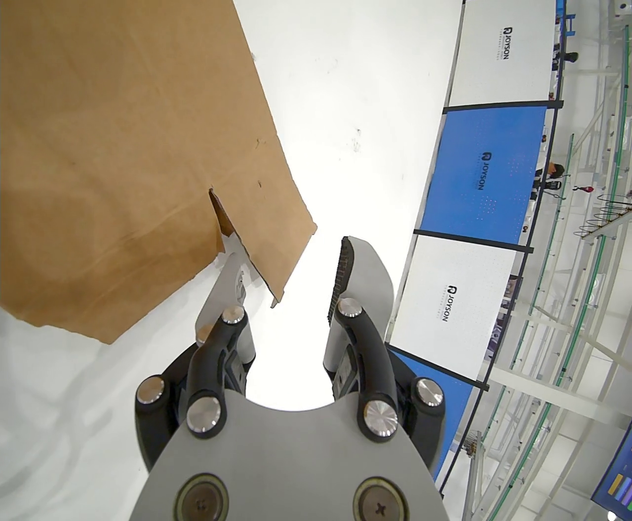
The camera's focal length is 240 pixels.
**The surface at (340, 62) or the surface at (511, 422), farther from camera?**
the surface at (511, 422)

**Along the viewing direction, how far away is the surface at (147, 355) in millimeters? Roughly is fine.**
~129mm

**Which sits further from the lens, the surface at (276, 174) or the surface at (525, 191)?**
the surface at (525, 191)

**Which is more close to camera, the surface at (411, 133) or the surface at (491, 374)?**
the surface at (411, 133)

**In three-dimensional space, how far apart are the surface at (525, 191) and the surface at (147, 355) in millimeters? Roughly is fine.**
~3232mm

